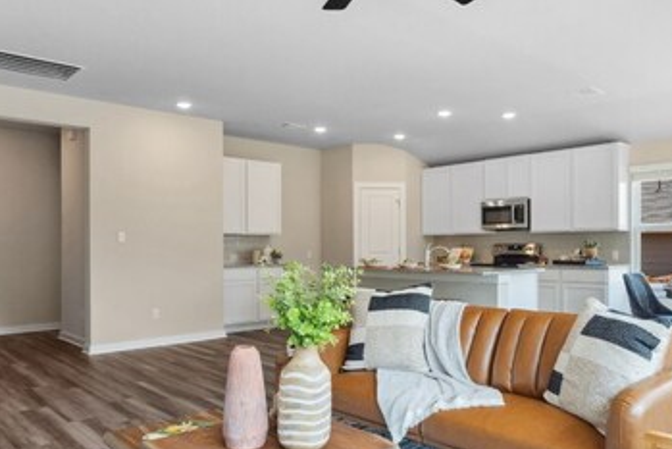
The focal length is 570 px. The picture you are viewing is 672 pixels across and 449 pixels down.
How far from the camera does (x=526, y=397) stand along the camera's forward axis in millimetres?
2762

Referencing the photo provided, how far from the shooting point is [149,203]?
667 centimetres

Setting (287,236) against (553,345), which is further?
(287,236)

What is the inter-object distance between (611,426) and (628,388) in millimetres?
239

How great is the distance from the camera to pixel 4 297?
774cm

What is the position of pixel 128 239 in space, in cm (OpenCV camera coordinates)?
(-223, 18, 652)

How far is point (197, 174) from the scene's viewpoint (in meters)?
6.98

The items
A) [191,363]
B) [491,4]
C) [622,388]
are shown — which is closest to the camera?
[622,388]

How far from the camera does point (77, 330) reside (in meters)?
6.87

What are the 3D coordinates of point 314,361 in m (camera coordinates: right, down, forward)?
(-0.06, 0.44, 1.81)

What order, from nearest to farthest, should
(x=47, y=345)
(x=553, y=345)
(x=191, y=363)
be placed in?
(x=553, y=345) → (x=191, y=363) → (x=47, y=345)

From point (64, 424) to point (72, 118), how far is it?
3.41m

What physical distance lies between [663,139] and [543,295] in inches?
91.3

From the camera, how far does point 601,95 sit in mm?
5494

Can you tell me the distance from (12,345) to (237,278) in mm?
2581

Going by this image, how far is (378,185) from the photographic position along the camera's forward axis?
8.33 m

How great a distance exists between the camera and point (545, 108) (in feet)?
20.0

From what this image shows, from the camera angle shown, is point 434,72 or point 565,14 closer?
point 565,14

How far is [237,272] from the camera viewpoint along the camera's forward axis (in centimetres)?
767

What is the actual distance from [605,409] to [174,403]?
3.13 meters

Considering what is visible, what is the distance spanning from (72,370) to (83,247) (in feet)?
5.22

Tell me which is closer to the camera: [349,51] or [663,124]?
[349,51]

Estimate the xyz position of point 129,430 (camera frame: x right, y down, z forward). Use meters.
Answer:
(-0.77, 0.79, 2.23)
